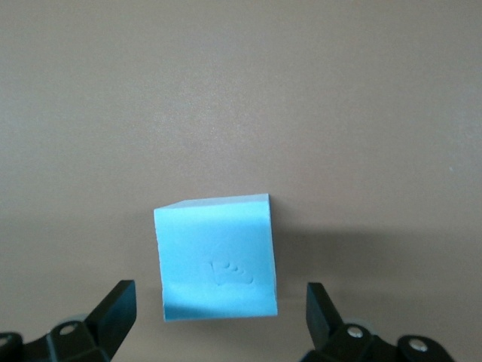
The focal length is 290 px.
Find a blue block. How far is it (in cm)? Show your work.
Position in the image: (215, 241)
Endpoints: (160, 264), (273, 254)
Size in the image = √((273 − 160)² + (264 − 254)²) = 113 px
Actual size ≈ 5.8 cm
Depth = focal length × actual size / size in the image = 290 × 5.8 / 113 = 14.9 cm
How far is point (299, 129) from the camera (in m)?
0.21
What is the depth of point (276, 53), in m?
0.21
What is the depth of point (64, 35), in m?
0.22
